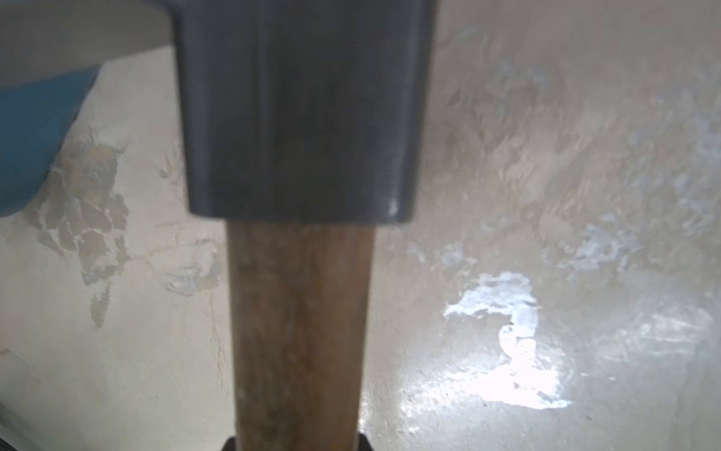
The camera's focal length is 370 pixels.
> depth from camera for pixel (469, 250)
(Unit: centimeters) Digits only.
16.4
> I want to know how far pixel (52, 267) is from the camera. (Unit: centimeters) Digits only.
22.5
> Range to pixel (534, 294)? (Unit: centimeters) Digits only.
16.2
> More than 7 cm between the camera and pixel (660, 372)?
yes
